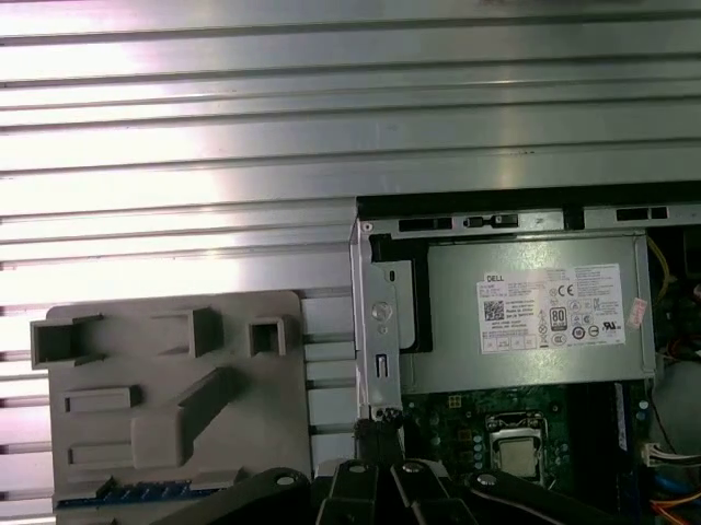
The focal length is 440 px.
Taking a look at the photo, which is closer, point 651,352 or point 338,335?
point 651,352

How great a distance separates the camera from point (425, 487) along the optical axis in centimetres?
10.4

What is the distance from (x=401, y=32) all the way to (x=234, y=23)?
15.0 cm

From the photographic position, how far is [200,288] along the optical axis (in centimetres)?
37.8

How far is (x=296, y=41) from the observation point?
0.387 metres

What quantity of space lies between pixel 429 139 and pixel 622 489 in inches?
13.21

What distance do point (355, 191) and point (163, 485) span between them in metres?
0.297

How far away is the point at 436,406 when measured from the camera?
1.192 feet

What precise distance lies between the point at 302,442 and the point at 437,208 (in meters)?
0.251

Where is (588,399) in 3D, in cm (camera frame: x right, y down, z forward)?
(20.4, 11.2, 36.6)

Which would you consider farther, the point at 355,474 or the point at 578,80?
the point at 578,80

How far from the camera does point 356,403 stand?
14.88 inches

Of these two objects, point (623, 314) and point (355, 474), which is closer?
point (355, 474)

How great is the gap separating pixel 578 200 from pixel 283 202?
24.1 centimetres

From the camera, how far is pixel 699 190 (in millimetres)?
221

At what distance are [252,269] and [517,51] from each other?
1.016ft

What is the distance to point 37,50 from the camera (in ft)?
1.257

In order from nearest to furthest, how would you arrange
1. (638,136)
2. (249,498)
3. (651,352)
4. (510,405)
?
1. (249,498)
2. (651,352)
3. (510,405)
4. (638,136)

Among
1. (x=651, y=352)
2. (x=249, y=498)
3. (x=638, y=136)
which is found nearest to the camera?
(x=249, y=498)

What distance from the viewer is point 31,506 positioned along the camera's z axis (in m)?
0.370

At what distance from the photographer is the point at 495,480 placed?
0.354ft

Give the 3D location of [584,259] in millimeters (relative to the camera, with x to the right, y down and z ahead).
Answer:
(124, -5, 228)

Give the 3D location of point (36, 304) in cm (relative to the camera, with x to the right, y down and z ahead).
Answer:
(-27.3, 3.2, 37.6)
